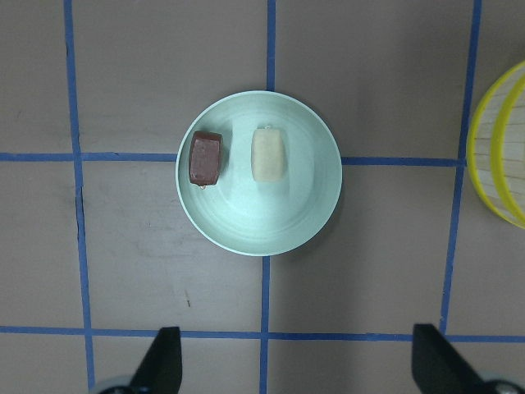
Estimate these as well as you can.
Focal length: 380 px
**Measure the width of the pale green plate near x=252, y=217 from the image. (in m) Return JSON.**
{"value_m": 0.200}

